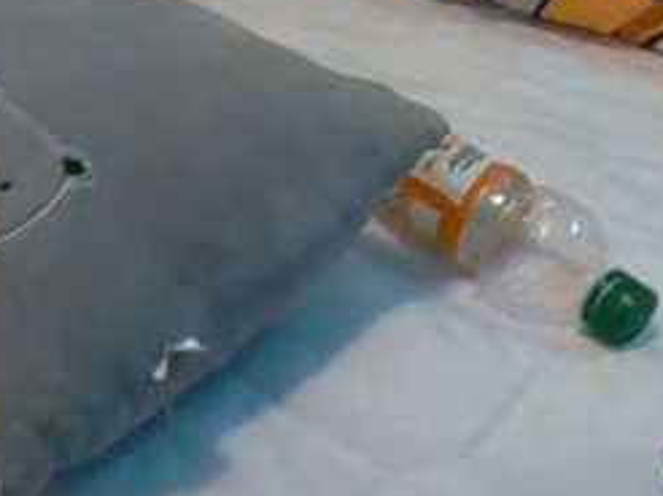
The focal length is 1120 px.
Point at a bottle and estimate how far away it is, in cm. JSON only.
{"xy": [529, 243], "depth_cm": 51.0}
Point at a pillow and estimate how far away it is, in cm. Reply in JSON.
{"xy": [33, 179], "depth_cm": 41.1}
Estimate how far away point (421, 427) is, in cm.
47.2
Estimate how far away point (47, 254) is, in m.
0.40
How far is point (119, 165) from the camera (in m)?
0.42
